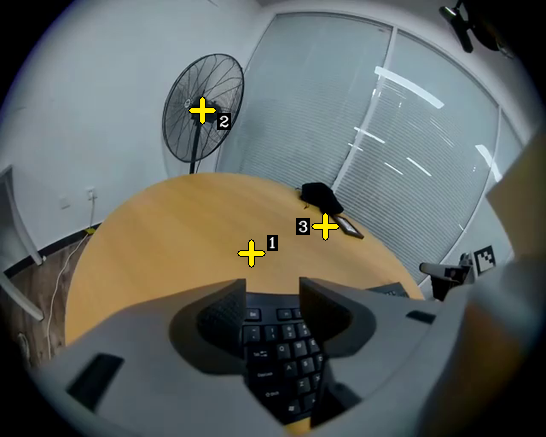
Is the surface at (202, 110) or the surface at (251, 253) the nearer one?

Closer: the surface at (251, 253)

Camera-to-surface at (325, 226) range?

The depth is 45 centimeters.

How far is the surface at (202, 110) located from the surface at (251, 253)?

My estimate is 94 centimeters.

